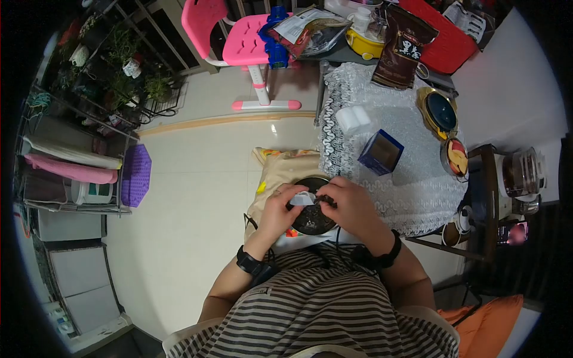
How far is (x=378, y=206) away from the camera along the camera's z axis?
1.417ft

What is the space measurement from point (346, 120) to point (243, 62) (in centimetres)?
47.3

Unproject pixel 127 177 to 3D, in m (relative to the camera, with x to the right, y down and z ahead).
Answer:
(-1.345, -0.020, 1.033)

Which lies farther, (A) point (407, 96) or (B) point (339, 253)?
(A) point (407, 96)

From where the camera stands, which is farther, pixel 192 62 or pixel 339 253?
pixel 192 62

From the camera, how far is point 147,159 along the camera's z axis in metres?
1.023

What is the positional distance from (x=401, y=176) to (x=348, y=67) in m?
0.386

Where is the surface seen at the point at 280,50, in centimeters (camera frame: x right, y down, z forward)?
(-4.7, -45.8, 53.3)

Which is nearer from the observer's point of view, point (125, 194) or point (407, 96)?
point (407, 96)

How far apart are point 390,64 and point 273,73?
0.855m

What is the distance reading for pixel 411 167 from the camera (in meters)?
0.452

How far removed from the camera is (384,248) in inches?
11.01

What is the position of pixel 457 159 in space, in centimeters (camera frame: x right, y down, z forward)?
(52.6, -6.5, 40.9)

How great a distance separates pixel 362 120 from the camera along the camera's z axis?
0.431m

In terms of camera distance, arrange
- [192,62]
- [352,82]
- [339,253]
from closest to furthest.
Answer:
1. [339,253]
2. [352,82]
3. [192,62]

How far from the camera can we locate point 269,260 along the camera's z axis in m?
0.424

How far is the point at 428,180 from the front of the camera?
17.60 inches

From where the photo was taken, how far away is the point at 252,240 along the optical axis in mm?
362

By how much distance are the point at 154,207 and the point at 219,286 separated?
108.8 centimetres

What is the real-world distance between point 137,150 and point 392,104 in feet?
5.278

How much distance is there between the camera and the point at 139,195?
1018mm

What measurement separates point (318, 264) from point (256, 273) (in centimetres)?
15.1

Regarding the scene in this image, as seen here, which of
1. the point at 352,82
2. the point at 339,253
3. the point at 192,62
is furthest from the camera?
the point at 192,62
